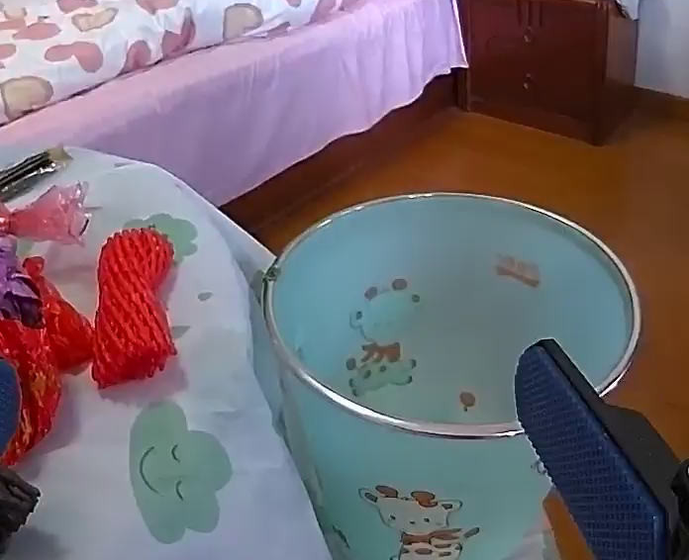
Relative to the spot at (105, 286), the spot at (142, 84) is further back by 0.865 m.
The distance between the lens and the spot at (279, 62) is 1.367 m.
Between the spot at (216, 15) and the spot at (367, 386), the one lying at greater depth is the spot at (216, 15).
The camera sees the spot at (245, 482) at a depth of 0.256 m.
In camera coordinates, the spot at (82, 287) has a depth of 0.340 m.
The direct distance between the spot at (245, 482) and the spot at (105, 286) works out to 0.125 m.
